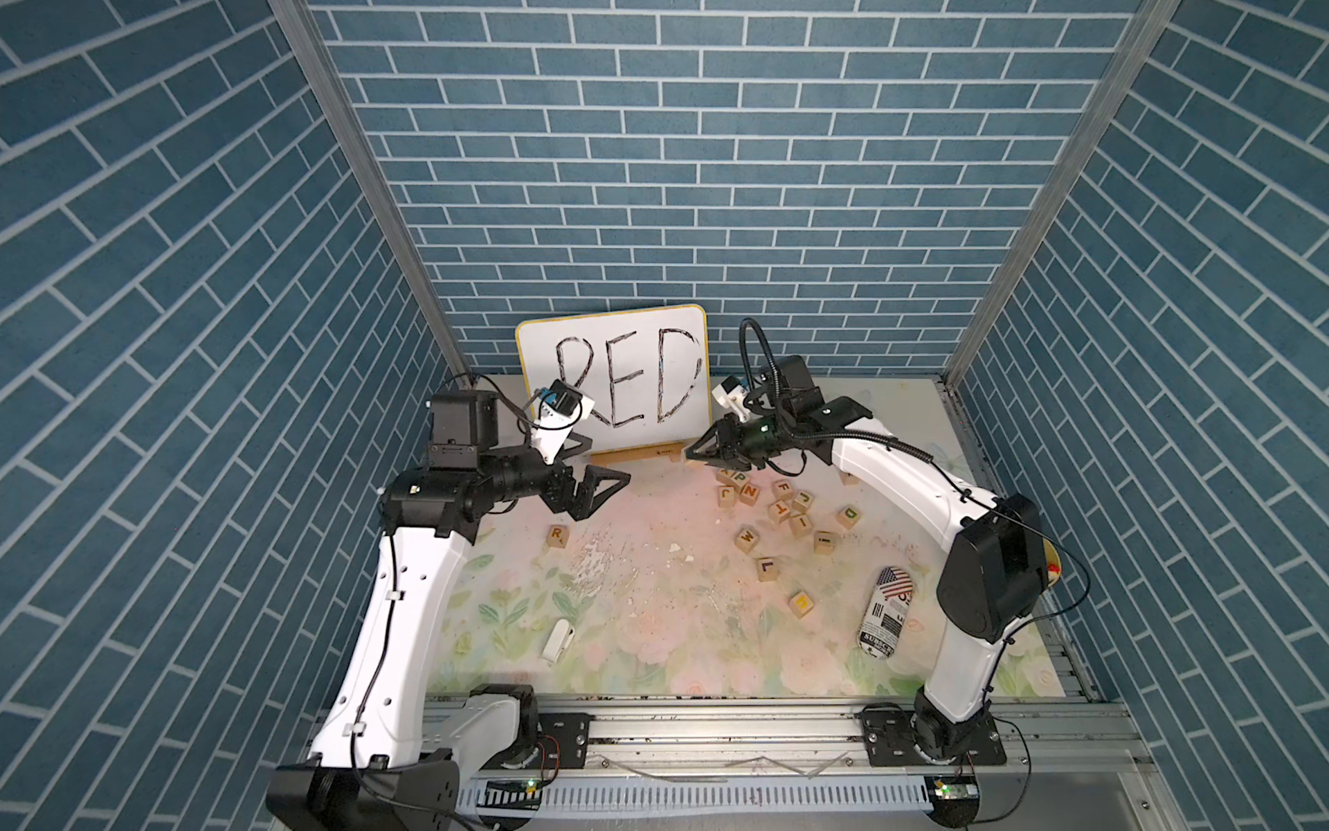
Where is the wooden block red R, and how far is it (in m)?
(556, 535), 0.938 m
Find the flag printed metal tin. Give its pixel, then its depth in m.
(889, 603), 0.858 m
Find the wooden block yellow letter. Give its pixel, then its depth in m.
(800, 604), 0.857 m
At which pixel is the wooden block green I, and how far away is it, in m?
(824, 540), 0.938 m
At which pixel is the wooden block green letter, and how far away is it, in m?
(847, 516), 0.970 m
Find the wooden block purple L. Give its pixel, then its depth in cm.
(767, 568), 89.5 cm
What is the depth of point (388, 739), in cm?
37.4
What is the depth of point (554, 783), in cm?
72.1
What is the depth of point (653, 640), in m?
0.849
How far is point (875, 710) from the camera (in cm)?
77.6
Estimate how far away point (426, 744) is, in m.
0.489
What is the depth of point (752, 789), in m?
0.719
